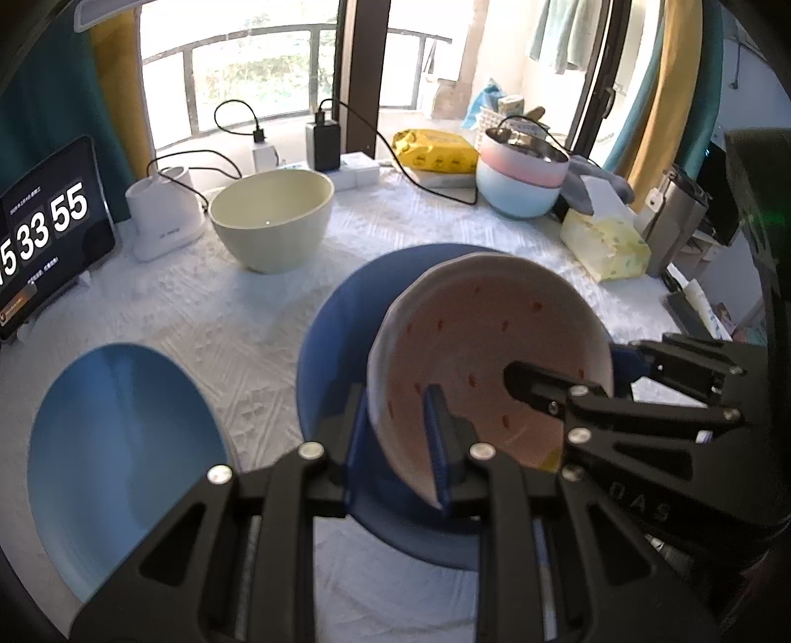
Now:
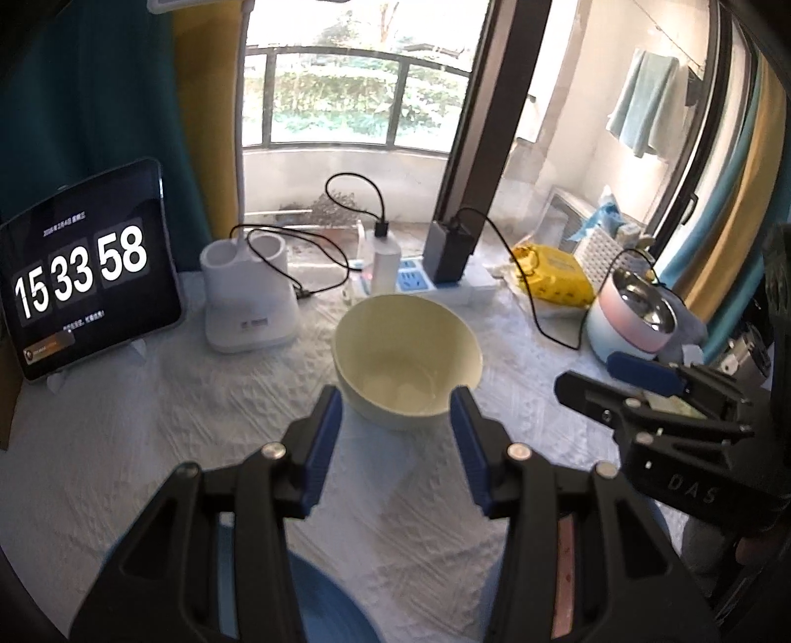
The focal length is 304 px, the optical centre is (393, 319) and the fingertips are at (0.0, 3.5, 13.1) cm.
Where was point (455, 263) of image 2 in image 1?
[329, 151]
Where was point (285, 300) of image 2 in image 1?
[192, 210]
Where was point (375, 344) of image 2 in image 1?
[247, 208]
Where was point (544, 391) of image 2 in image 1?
[431, 235]
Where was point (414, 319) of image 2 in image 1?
[278, 184]
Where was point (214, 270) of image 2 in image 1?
[135, 198]
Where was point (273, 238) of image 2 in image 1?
[179, 167]
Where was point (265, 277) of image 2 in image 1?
[175, 193]
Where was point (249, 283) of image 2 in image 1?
[162, 201]
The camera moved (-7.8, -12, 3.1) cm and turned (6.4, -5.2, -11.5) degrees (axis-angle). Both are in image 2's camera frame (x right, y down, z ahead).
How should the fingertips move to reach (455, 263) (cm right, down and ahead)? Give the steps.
Match in image 1: (329, 151)
Lens distortion: too large to triangulate
Depth by eye: about 32.8 cm
Right of the camera: about 6.8 cm
Down from the camera: about -6.2 cm
From the fingertips = (right, down, depth) - fingertips = (6.8, -6.2, 32.8) - (0.0, 3.5, 13.1) = (6.8, -9.7, 19.7) cm
Between the fingers? no
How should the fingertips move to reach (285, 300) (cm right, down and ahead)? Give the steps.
Match in image 1: (192, 210)
Lens distortion: too large to triangulate
Depth by eye: about 30.1 cm
Right of the camera: about -11.3 cm
Down from the camera: about -1.9 cm
From the fingertips = (right, down, depth) - fingertips = (-11.3, -1.9, 30.1) - (0.0, 3.5, 13.1) = (-11.3, -5.4, 17.0) cm
Between the fingers? no
